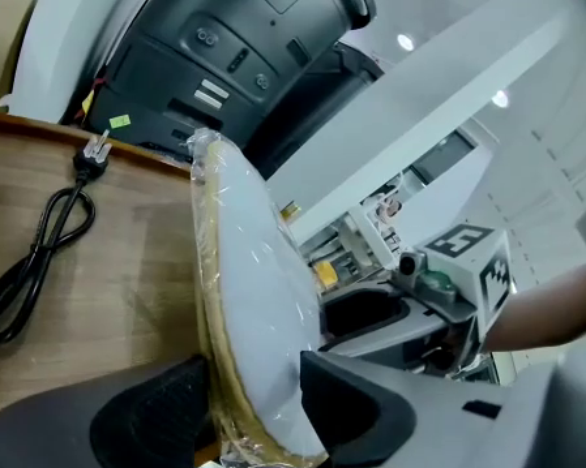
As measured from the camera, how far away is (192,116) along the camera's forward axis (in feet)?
1.812

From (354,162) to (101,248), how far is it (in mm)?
678

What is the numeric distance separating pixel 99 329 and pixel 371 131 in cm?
77.7

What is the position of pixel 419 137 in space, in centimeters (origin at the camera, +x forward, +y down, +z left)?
(60.6, -32.8, -42.8)

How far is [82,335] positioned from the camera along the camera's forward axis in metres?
0.067

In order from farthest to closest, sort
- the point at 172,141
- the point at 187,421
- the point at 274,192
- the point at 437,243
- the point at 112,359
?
the point at 274,192 > the point at 172,141 > the point at 437,243 > the point at 112,359 > the point at 187,421

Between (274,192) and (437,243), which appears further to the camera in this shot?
(274,192)

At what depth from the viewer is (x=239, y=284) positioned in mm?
99

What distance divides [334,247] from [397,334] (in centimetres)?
140.3

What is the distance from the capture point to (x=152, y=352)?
0.098m

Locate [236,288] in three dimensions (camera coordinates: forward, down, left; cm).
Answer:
(9.7, 2.9, 2.9)

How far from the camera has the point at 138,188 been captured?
0.545ft

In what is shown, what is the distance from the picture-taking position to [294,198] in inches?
28.90

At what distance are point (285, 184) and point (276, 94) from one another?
13.32 inches

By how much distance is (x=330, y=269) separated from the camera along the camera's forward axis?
173.1cm

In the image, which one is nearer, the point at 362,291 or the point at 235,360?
the point at 235,360

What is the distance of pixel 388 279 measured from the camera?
20.5cm

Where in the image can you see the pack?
(249, 273)
